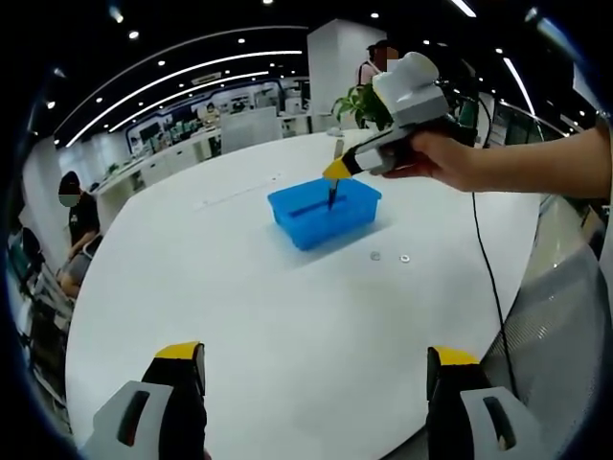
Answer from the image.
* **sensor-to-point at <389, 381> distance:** 16.4 cm.
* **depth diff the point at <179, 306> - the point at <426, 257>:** -4.6 cm.
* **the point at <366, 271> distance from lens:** 27.6 cm.
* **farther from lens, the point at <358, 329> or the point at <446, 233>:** The point at <446, 233>.
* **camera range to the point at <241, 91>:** 363.8 cm.
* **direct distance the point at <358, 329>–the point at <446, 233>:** 25.6 cm.
